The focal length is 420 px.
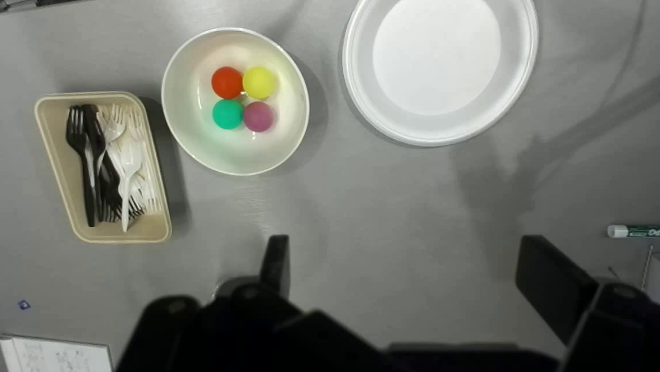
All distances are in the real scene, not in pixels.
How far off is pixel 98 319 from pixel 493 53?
767 mm

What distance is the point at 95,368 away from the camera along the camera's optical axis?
31.22 inches

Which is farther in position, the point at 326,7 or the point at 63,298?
the point at 63,298

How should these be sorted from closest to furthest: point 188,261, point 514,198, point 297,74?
1. point 297,74
2. point 514,198
3. point 188,261

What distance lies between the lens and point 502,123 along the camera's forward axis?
1.846 ft

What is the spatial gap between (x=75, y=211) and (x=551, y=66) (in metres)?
0.669

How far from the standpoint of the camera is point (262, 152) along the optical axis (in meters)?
0.559

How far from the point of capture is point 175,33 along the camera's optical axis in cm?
54.2

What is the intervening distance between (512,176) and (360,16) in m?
0.298

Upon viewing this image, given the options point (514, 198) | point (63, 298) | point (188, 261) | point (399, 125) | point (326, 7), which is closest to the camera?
point (326, 7)

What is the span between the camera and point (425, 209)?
61.9cm

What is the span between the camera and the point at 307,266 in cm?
67.2

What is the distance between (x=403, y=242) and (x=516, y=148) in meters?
0.206

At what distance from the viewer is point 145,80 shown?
56.9 centimetres

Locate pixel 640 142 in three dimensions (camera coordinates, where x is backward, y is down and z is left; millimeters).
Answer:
(-562, -56, -402)

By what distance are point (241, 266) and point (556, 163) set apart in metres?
0.486

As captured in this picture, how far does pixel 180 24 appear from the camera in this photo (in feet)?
1.763

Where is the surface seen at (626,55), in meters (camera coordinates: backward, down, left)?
(-0.522, -0.156, -0.355)

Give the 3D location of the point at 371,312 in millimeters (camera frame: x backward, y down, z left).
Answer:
(-700, 209, -68)

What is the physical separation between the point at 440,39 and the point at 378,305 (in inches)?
16.34

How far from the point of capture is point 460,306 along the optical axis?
0.684 m

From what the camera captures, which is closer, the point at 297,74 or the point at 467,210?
the point at 297,74

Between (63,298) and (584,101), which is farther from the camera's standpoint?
(63,298)
